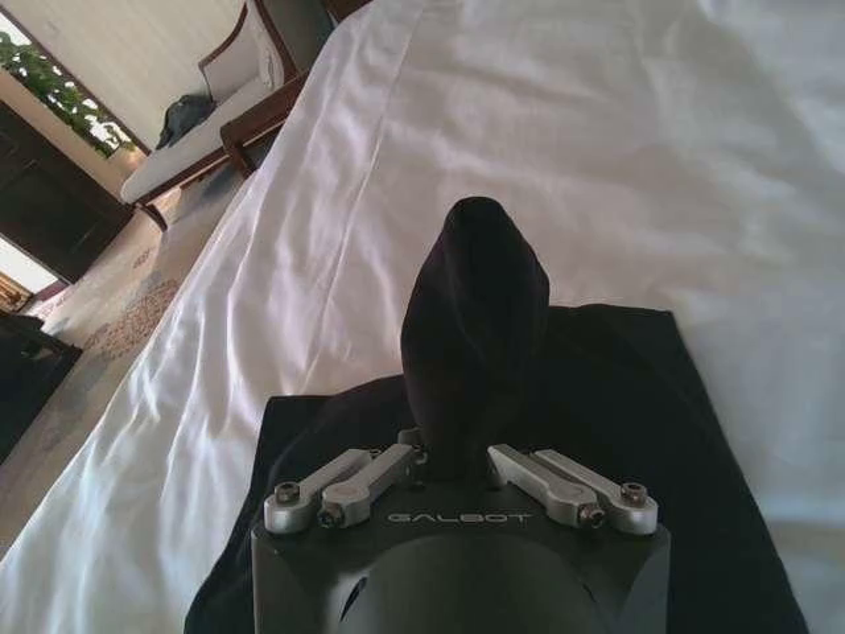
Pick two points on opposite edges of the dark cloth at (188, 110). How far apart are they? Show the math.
True size ≈ 43.5 cm
Opposite edges: (160, 134), (207, 96)
Apparent size = √((207 - 160)² + (134 - 96)²) = 60 px
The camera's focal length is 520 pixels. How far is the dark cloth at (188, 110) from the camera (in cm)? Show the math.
Distance from the camera = focal length × true size / apparent size = 520 × 43.5 / 60 = 377.0 cm
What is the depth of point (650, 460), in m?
0.246
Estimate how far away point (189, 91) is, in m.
3.710
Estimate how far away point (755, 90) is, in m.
0.380
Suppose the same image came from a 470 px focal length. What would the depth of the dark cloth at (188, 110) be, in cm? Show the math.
Distance from the camera = focal length × true size / apparent size = 470 × 43.5 / 60 = 340.8 cm
